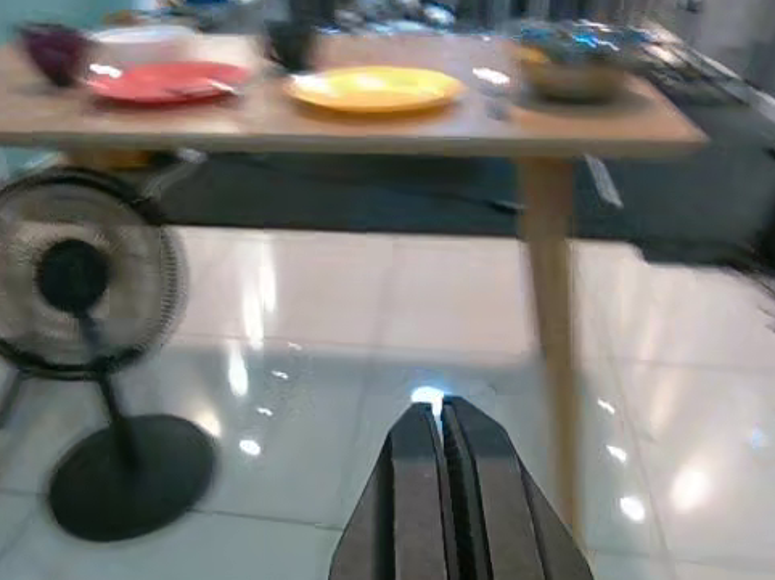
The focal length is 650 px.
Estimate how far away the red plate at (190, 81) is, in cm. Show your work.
True size ~ 21.2 cm
Endpoints: (91, 88), (246, 78)
Apparent size = sqrt((246 - 91)**2 + (88 - 78)**2) = 155 px
Depth = focal length * true size / apparent size = 650 * 21.2 / 155 = 88.9 cm
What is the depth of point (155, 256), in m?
1.029
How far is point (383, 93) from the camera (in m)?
0.842
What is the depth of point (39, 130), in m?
0.807
